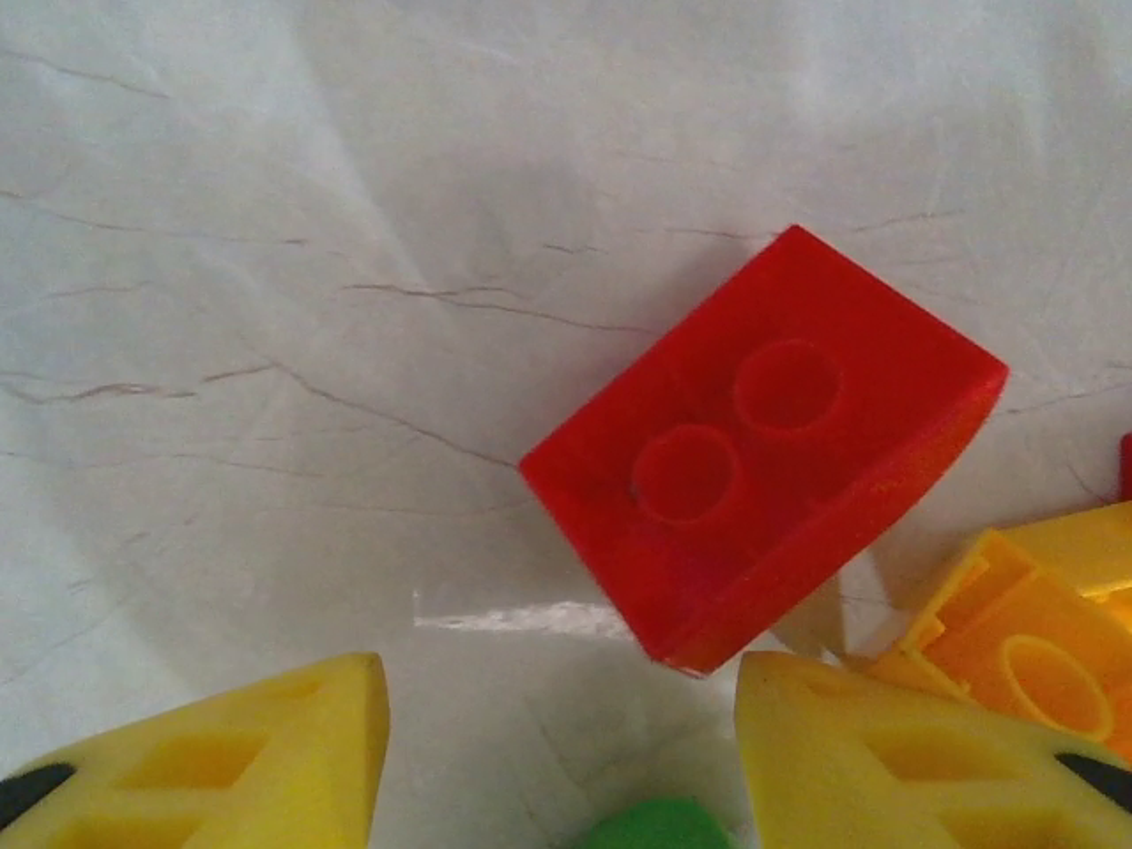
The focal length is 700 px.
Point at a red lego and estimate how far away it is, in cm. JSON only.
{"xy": [761, 451], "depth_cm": 7.6}
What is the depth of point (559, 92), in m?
0.092
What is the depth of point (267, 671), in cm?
10.9
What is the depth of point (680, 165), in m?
0.096
